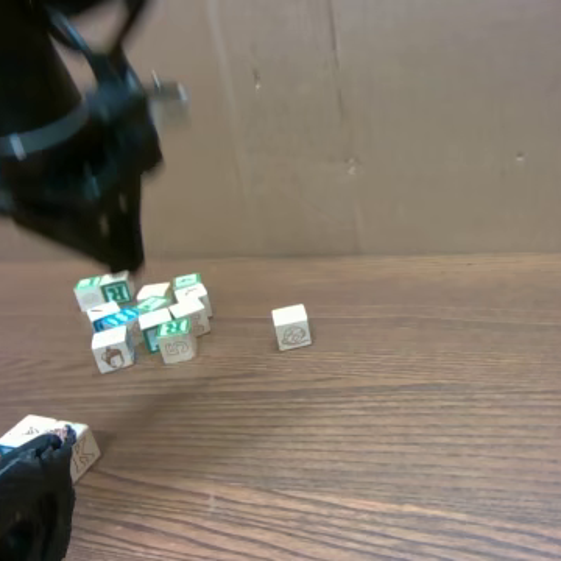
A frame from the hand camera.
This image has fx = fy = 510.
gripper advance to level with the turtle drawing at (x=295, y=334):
33.0 centimeters
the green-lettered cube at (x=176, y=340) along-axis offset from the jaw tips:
33.1 centimeters
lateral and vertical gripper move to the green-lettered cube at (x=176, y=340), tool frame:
Left by 15.1 centimeters, down by 17.6 centimeters
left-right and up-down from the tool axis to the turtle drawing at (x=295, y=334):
Left by 4.0 centimeters, down by 16.9 centimeters
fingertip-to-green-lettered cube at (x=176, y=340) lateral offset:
Left by 15.1 centimeters
